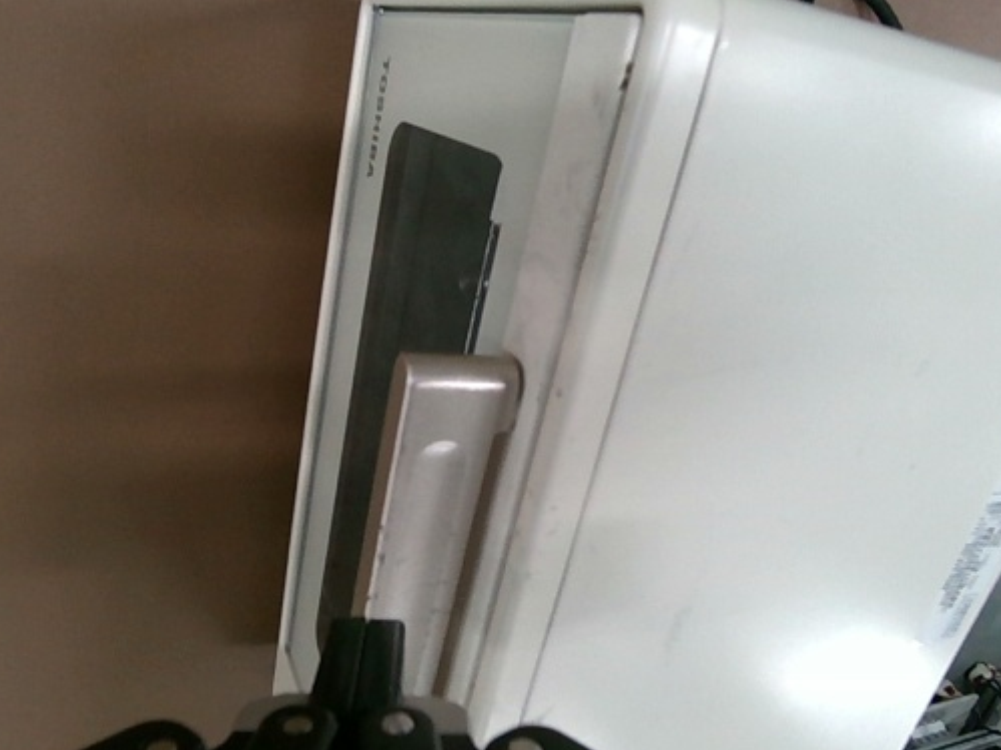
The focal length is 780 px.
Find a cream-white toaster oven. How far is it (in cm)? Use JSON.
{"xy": [757, 404], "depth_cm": 18.1}
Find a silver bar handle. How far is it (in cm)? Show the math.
Pixel: (434, 486)
Endpoints: (371, 509), (472, 527)
Size in pixels = √((472 − 371)² + (527 − 509)²) = 103 px
True size ≈ 2.5 cm
Distance = focal length × true size ÷ size in pixels = 780 × 2.5 ÷ 103 = 18.9 cm
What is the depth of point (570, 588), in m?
0.18
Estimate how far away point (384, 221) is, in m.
0.27
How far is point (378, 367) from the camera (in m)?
0.27
